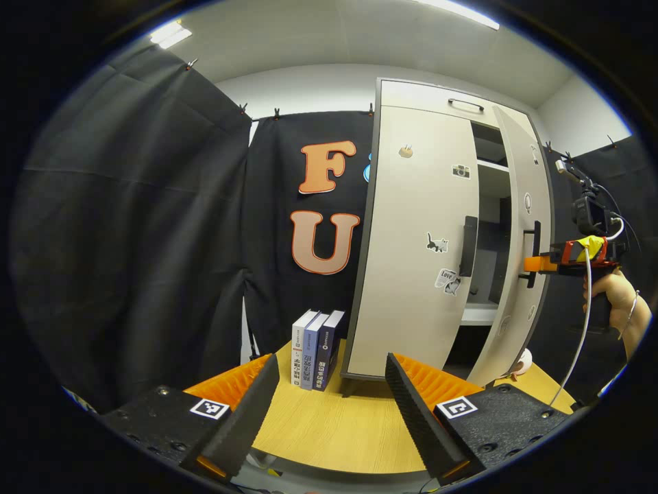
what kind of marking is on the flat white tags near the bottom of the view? they have black and white square patterns, like fiducial markers.
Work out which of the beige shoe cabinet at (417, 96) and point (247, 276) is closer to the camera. The beige shoe cabinet at (417, 96)
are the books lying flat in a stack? no, they're standing upright
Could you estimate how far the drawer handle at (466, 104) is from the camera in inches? 17.1 in
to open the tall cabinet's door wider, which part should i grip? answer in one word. handle
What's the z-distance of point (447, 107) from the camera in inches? 17.7 in
